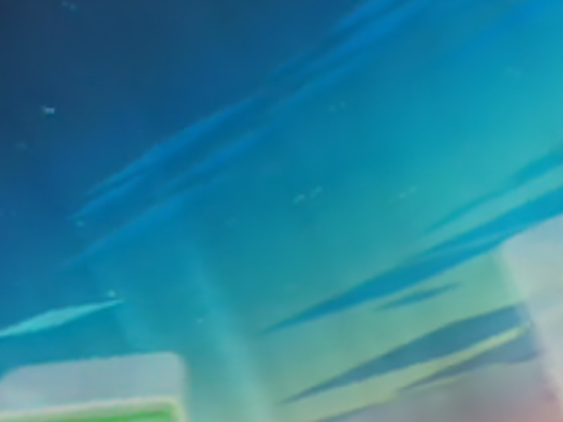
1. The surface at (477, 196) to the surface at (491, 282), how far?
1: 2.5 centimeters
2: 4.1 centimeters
2
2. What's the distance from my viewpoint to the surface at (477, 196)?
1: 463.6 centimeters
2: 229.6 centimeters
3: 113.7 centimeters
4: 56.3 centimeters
4
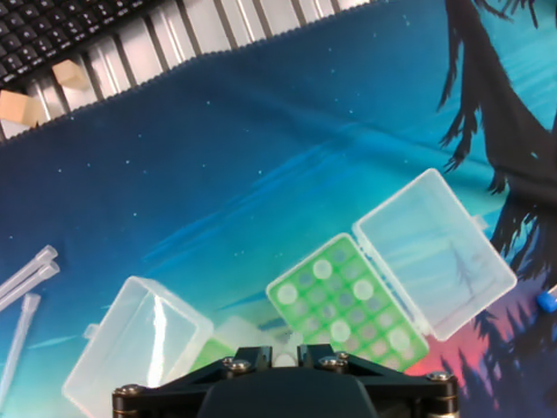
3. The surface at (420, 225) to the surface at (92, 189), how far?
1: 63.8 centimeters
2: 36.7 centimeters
2
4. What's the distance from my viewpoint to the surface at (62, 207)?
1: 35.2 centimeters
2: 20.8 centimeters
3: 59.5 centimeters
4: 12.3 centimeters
3
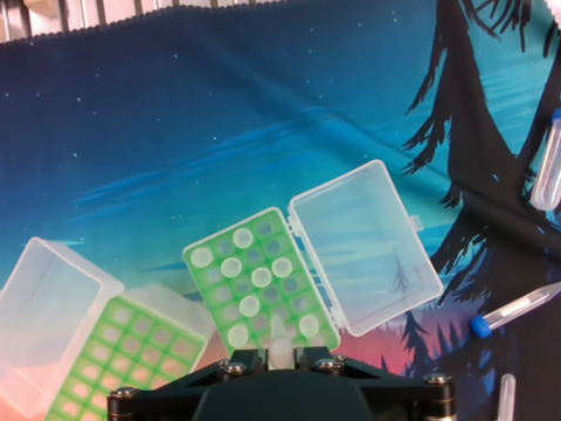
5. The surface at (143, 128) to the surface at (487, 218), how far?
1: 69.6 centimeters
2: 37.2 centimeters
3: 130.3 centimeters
2
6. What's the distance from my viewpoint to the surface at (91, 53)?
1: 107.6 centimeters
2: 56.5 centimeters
2
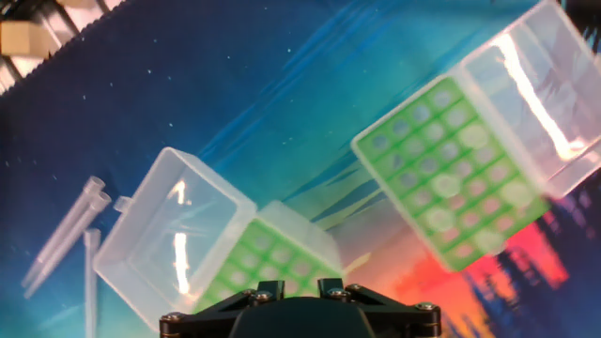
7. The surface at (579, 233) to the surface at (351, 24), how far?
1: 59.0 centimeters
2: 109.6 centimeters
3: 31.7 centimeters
3
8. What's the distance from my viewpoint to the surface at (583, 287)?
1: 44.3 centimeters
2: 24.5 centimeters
1
